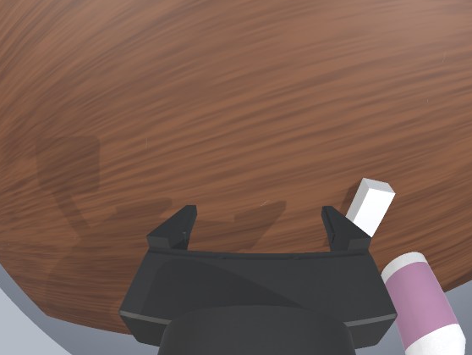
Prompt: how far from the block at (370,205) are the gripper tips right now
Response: 0.089 m.

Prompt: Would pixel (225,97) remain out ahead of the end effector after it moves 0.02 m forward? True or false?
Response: True.

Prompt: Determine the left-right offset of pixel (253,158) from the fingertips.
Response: Left 0.005 m.

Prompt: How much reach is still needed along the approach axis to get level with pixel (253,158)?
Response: 0.039 m.

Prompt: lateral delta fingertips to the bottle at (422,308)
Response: Right 0.145 m.

